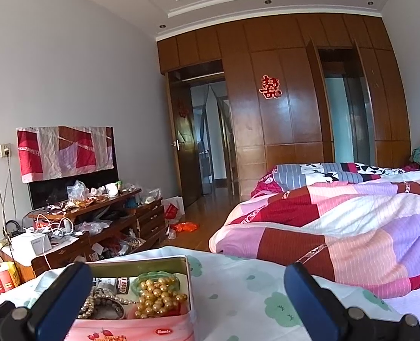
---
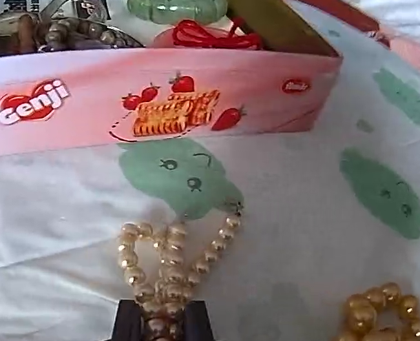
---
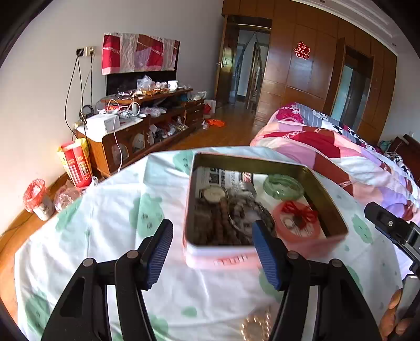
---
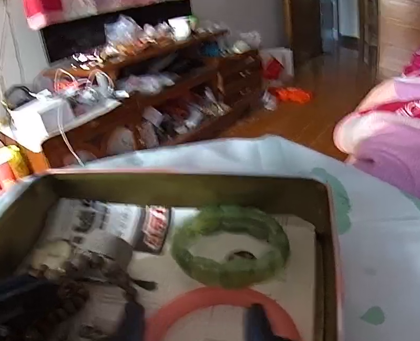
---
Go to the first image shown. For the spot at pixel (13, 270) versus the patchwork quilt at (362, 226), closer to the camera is the patchwork quilt at (362, 226).
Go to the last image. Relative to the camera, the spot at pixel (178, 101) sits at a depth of 1.56 m.
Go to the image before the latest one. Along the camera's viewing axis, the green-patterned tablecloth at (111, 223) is 0.16 m out.
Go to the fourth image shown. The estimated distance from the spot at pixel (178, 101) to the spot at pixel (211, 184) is 1.42 m.
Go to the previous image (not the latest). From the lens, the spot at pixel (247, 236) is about 0.17 m away.
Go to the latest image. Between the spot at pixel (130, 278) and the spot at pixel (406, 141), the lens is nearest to the spot at pixel (130, 278).
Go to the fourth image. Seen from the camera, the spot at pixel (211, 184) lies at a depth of 0.19 m.
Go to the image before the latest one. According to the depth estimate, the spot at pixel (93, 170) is 1.02 m from the camera.
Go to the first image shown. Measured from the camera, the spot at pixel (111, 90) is 2.22 m away.
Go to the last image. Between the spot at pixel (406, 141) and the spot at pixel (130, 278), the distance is 0.39 m.
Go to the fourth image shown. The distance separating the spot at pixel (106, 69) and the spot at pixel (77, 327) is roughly 1.15 m.
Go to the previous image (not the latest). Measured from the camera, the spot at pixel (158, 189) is 0.22 m away.
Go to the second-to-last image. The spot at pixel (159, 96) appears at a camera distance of 1.10 m.
